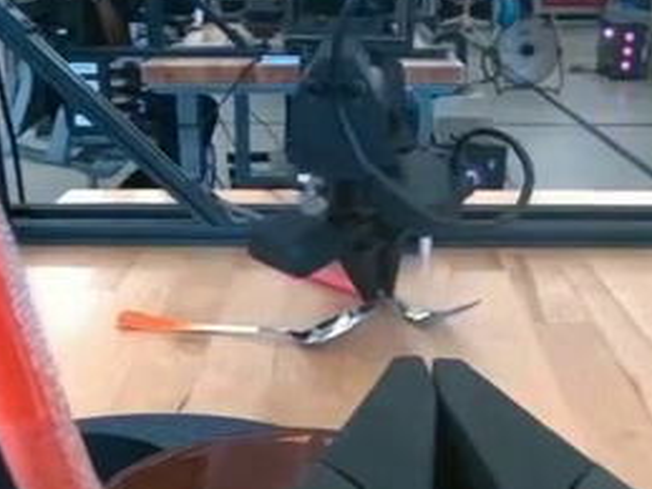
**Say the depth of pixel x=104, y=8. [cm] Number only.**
223.7

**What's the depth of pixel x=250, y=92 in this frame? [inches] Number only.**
78.5

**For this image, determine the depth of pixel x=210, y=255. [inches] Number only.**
29.8

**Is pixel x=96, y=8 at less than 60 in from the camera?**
No.

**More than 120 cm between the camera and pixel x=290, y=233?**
No.

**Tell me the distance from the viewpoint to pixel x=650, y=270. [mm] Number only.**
720

